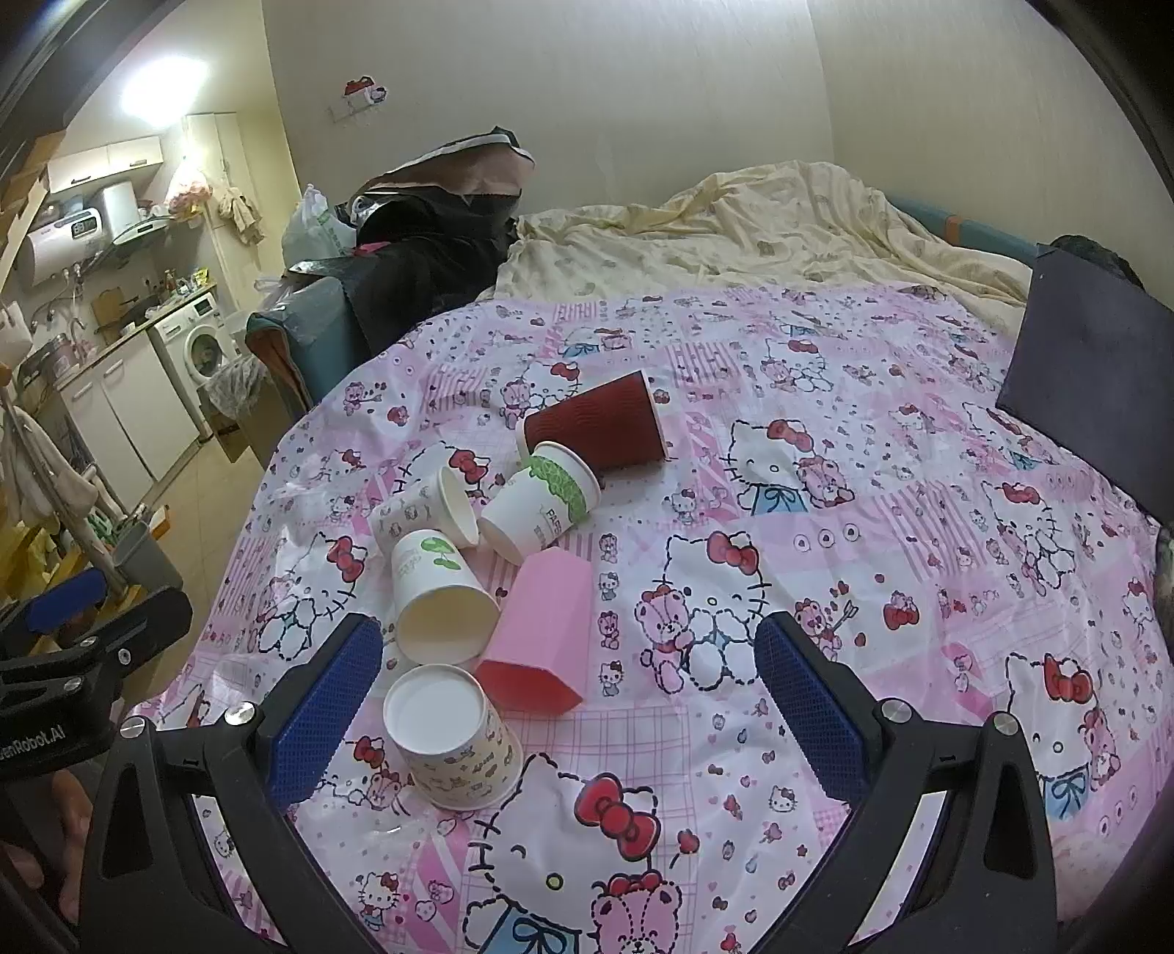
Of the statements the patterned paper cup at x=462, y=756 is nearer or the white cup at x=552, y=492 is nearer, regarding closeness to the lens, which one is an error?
The white cup is nearer
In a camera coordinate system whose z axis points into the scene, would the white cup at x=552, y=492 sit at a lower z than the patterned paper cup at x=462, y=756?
No
